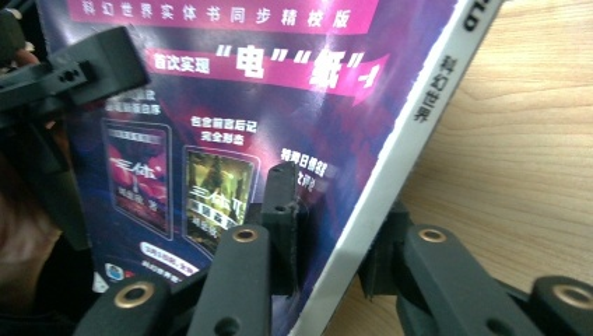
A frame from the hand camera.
Measured from the camera, the closer of pixel <484, 59> and pixel <515, 178> is pixel <515, 178>.
Between pixel <232, 238> and pixel <515, 178>, the distance is 14.0 cm.
Measured from the camera, pixel <42, 228> sits behind pixel <232, 238> by 12.9 cm.
Along the optical axis, pixel <527, 188> is offset behind pixel <451, 245> by 7.1 cm.
